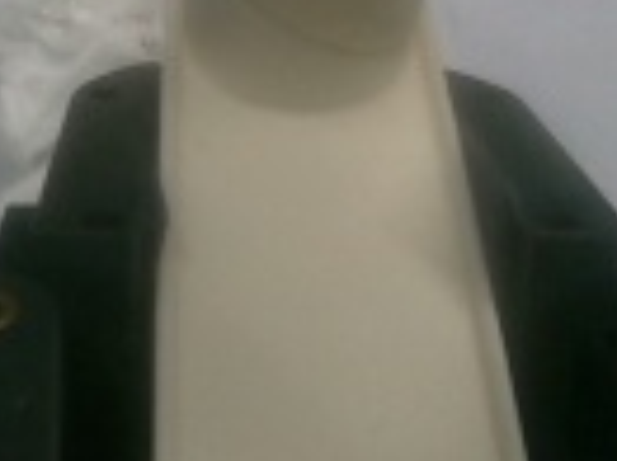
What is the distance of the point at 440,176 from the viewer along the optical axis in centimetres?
9.3

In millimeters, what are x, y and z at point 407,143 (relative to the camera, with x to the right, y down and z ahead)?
(9, -8, 95)

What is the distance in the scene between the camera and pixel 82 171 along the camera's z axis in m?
0.087

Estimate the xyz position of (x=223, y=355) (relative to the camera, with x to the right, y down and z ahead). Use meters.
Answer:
(-0.007, 0.010, 0.083)

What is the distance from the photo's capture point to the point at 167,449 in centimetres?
7.8

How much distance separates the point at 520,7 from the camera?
0.287 m

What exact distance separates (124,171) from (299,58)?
21 mm

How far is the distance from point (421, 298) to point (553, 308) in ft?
0.034

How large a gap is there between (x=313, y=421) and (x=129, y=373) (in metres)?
0.014

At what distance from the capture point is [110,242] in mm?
79

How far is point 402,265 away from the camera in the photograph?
0.088 meters

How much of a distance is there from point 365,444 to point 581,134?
0.665 ft

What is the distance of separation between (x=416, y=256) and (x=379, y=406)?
14mm

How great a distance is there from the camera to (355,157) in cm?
9.3

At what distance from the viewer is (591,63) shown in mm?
281

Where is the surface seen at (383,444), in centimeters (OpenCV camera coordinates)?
(0.5, 1.6, 7.9)

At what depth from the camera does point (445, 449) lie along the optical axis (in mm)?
80
